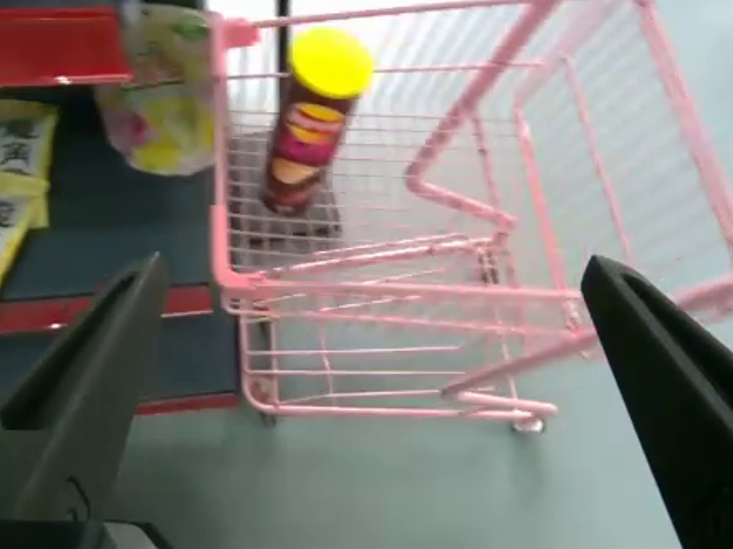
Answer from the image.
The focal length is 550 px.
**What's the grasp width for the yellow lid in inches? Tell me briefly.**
For the yellow lid, the width is 2.6 inches.

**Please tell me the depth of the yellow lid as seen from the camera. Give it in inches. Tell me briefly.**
The yellow lid sits 16.9 inches from the camera.

